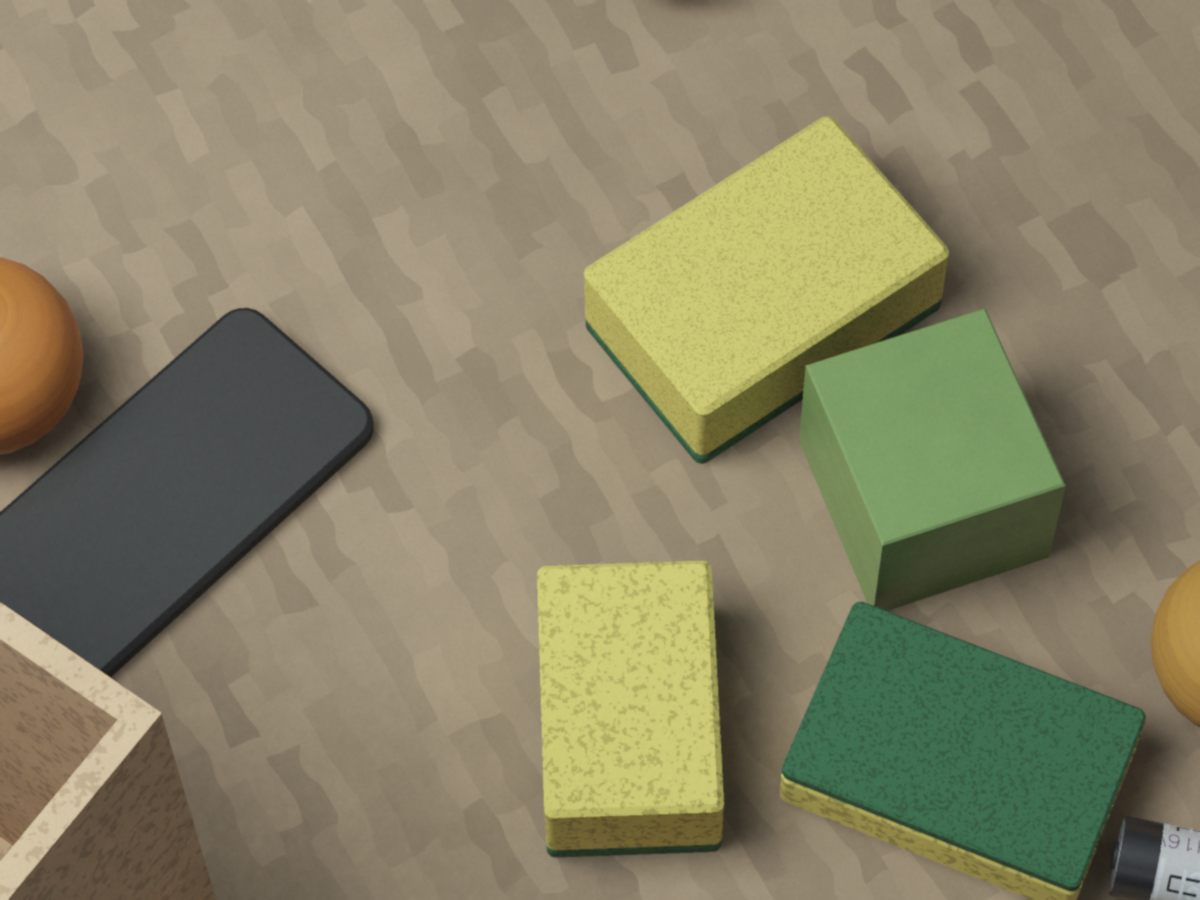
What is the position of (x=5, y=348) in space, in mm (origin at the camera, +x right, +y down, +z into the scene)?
(-194, -33, 1243)

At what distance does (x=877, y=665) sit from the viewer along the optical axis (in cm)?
122.6

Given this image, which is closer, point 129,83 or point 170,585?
point 170,585

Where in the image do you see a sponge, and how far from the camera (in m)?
(961,755), 1.212 m

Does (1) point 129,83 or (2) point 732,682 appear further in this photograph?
(1) point 129,83

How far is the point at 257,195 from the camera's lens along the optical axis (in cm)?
133.5

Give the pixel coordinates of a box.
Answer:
[930, 461]

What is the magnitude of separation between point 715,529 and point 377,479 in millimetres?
115

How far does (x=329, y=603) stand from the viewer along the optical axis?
49.83 inches

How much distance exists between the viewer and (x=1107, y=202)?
1331 millimetres

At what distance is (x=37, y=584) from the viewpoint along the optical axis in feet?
4.135

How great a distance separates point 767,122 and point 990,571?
0.625ft

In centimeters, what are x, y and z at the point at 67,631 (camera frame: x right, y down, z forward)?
(-17.5, 6.0, 125.3)

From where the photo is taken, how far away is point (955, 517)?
121.5 cm

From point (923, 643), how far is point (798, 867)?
3.25 inches

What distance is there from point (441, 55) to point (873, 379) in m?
0.224

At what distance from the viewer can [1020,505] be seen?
1.222 m

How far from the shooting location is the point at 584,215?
4.365 feet
